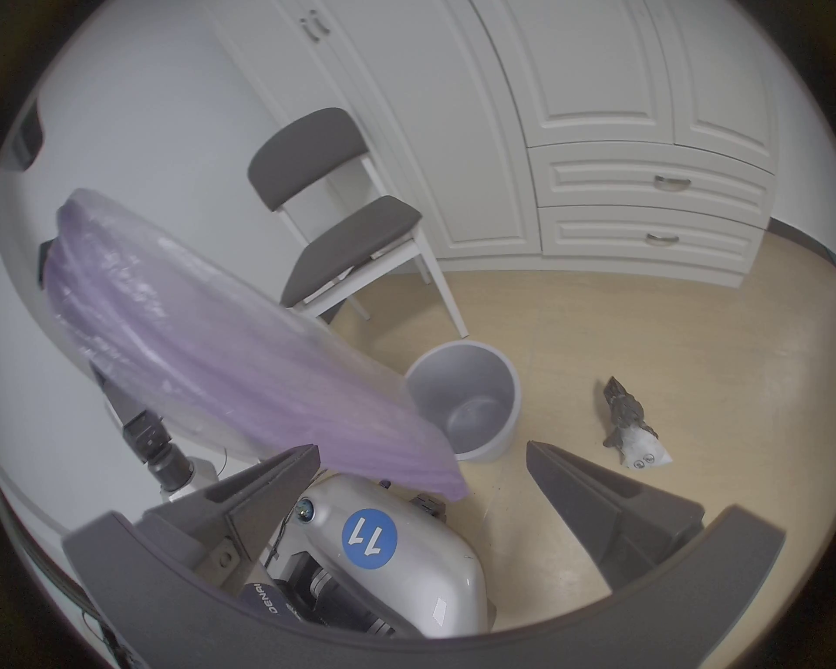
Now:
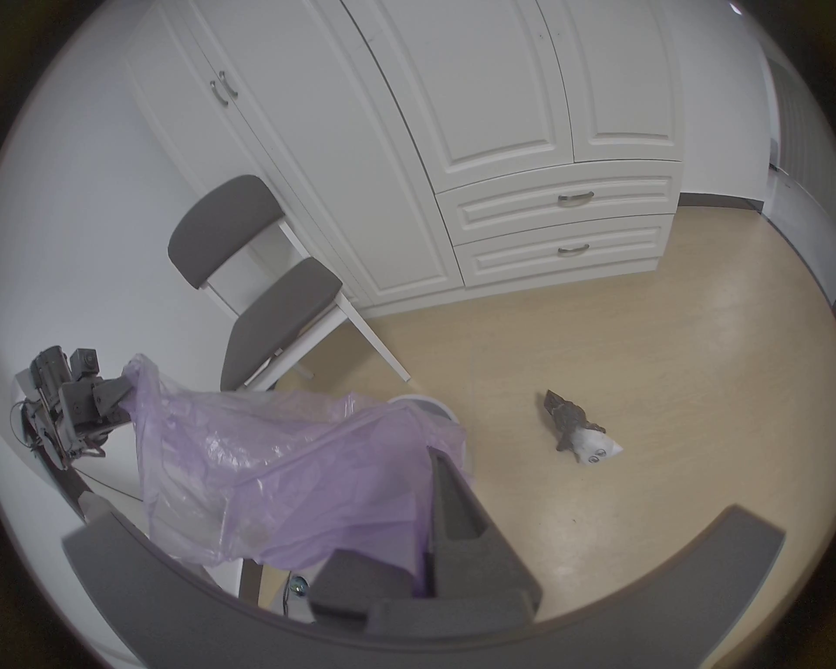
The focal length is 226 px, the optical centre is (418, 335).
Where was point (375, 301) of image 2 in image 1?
[445, 253]
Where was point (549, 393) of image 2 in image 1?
[612, 381]
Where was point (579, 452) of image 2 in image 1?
[626, 453]
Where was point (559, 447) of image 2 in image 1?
[606, 442]
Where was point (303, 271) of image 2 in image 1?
[381, 204]
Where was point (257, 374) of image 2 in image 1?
[318, 294]
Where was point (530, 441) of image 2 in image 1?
[577, 427]
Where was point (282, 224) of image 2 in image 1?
[365, 159]
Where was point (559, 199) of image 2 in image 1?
[656, 179]
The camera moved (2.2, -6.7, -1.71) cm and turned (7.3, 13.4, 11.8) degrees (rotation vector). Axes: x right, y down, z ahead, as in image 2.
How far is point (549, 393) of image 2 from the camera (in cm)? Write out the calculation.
In image 1: (612, 381)
Lens distortion: too large to triangulate
Depth by eye ~ 49.2 cm
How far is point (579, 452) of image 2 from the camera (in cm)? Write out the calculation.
In image 1: (626, 453)
Lens distortion: too large to triangulate
Depth by eye ~ 41.7 cm
